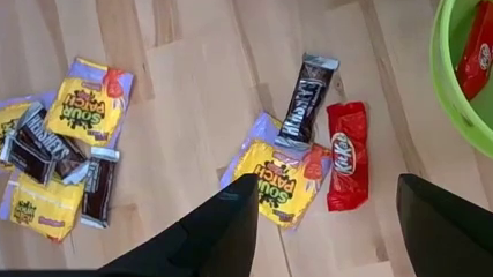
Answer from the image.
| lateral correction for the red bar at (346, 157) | Right. |
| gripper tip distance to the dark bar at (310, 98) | 21.7 centimeters. |
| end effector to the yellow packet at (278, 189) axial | 19.2 centimeters. |
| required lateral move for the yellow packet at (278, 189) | Left. |
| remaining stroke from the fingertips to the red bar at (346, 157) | 18.5 centimeters. |
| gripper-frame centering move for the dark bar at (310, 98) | Left by 0.4 centimeters and down by 3.1 centimeters. |
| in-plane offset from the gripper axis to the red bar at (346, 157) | Right by 2.6 centimeters and down by 7.3 centimeters. |
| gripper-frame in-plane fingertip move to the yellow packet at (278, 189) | Left by 3.1 centimeters and down by 10.7 centimeters. |
